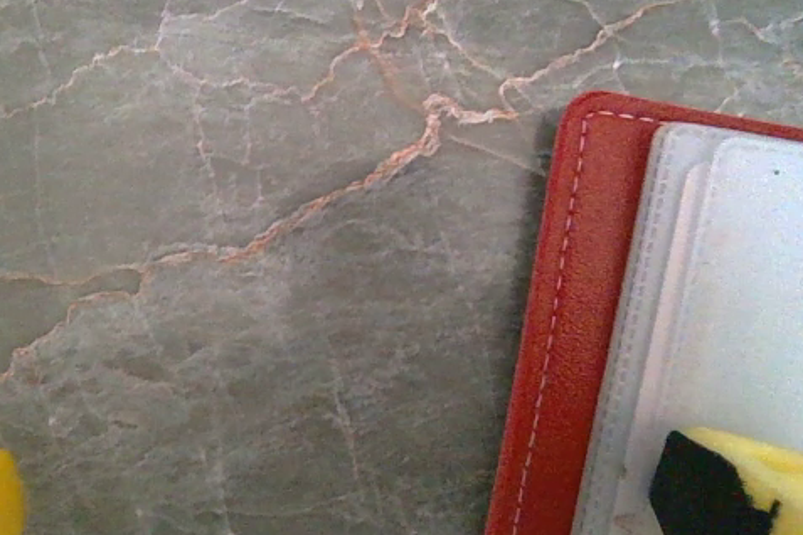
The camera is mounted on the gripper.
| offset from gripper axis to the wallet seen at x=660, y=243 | Right 0.05m / up 0.03m |
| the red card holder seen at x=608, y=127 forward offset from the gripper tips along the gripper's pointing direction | 0.03m |
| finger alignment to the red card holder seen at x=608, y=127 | Right 0.04m / up 0.04m |
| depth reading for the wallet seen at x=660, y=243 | 0.10m |
